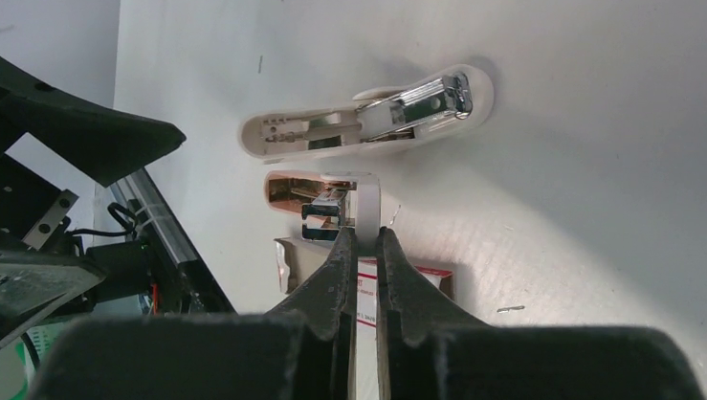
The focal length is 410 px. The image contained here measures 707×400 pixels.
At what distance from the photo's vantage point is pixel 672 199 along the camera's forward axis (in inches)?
4.79

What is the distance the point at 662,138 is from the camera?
0.122 meters

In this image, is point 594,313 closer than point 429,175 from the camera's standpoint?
Yes

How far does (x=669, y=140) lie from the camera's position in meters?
0.121

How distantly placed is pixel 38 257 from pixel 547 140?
7.98 inches

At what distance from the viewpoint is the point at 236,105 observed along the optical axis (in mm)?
329

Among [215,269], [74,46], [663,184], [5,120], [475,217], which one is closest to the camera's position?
[663,184]

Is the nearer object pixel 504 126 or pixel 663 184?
pixel 663 184

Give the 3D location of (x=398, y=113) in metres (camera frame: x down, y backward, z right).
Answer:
(-0.039, -0.182, 0.020)

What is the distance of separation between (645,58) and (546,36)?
1.36 inches

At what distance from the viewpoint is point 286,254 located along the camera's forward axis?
27.8 centimetres

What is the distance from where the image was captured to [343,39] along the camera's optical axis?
0.229 meters

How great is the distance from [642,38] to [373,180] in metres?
0.099

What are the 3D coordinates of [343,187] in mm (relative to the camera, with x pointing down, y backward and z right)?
(-5, -162, -4)

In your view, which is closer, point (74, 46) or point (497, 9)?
point (497, 9)

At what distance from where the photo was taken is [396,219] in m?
0.210

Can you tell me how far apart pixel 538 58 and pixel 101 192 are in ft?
2.372

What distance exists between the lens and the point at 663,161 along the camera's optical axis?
12.2 centimetres

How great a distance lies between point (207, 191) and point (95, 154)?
0.138 metres

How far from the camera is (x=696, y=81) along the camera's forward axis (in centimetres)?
11.4

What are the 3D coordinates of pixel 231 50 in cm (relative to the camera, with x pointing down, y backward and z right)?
(-12.0, -32.9, -9.7)

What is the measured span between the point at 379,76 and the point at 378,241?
0.114 meters

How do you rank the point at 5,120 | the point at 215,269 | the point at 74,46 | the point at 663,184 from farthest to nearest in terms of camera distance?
the point at 74,46 → the point at 215,269 → the point at 5,120 → the point at 663,184
